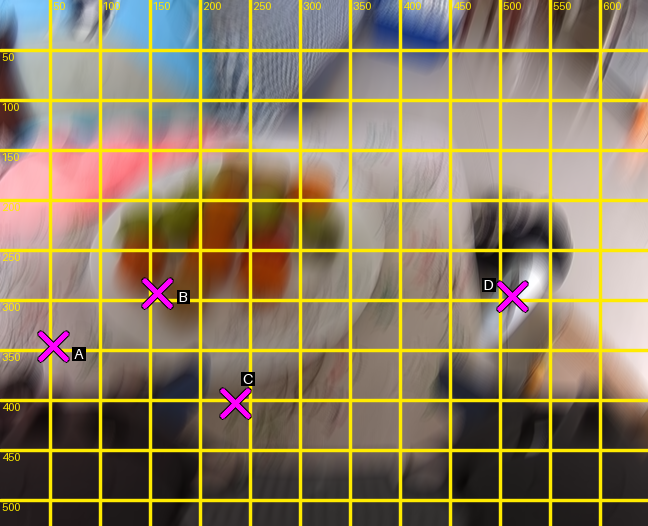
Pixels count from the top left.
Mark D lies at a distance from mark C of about 0.426 meters.
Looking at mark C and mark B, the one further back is mark B.
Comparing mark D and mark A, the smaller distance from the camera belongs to mark A.
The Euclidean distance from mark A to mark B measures 0.085 meters.
